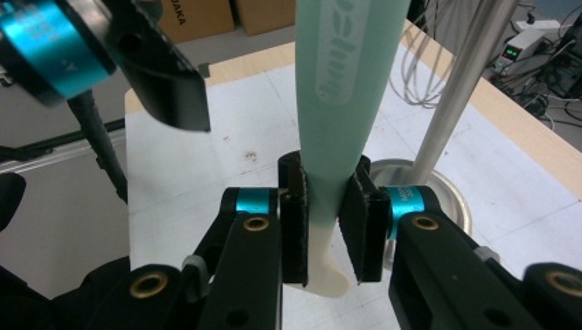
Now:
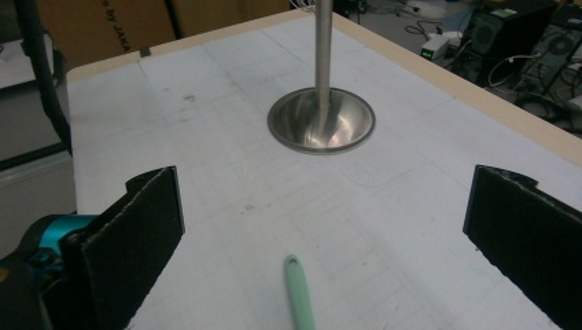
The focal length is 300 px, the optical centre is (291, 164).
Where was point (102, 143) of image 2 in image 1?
[158, 211]
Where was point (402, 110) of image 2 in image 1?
[507, 213]
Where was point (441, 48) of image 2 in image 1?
[532, 45]
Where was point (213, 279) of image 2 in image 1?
out of view
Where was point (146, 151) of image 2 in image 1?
[203, 232]
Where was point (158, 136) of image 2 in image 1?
[216, 210]
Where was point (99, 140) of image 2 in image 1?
[155, 206]
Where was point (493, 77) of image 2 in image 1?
out of view
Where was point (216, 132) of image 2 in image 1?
hidden
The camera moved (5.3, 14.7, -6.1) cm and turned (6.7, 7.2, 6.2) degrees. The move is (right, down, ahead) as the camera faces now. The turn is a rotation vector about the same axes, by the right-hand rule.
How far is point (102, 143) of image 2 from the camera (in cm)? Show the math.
Same point in image 1: (158, 211)
Lens distortion: small
Corrected for the turn = (158, 211) rotated by (-6.7, -7.2, -6.2) degrees = (114, 270)
Shift in y = 270 − 143 = 127 px
Pixels from centre = 270 − 164 = 106 px
Depth = (focal length × move down − pixels from centre × move ahead) / shift = (300 × 14.7 − 106 × (-6.1)) / 127 = (4410 − (-646.6)) / 127 = 5056.6 / 127 = 39.8 cm
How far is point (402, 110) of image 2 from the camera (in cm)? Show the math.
Same point in image 1: (507, 213)
Lens distortion: small
Corrected for the turn = (507, 213) rotated by (-6.7, -7.2, -6.2) degrees = (463, 224)
Shift in y = 224 − 110 = 114 px
Pixels from centre = 224 − 164 = 60 px
Depth = (focal length × move down − pixels from centre × move ahead) / shift = (300 × 14.7 − 60 × (-6.1)) / 114 = (4410 − (-366)) / 114 = 4776 / 114 = 41.9 cm
